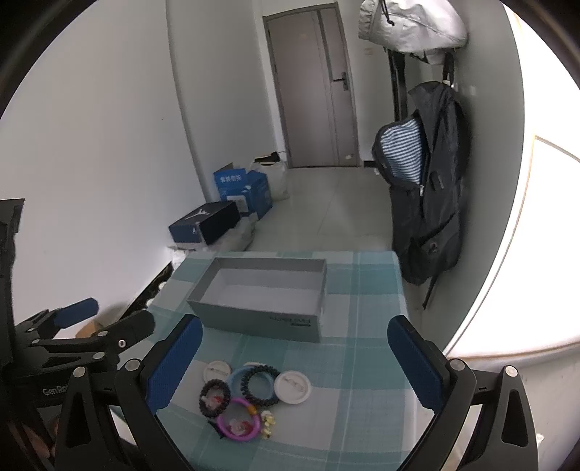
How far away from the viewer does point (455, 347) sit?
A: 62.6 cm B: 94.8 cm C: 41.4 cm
C
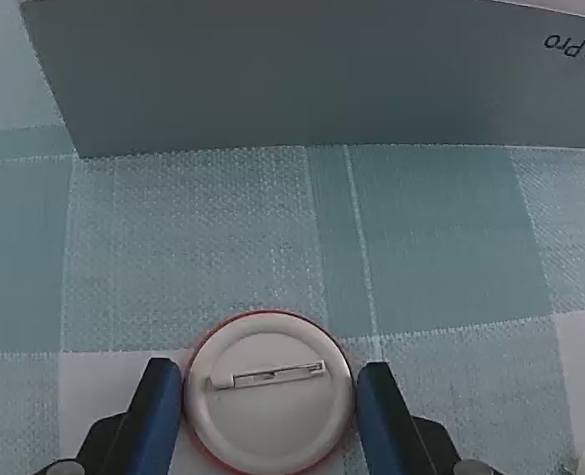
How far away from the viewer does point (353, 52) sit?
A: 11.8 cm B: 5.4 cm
A
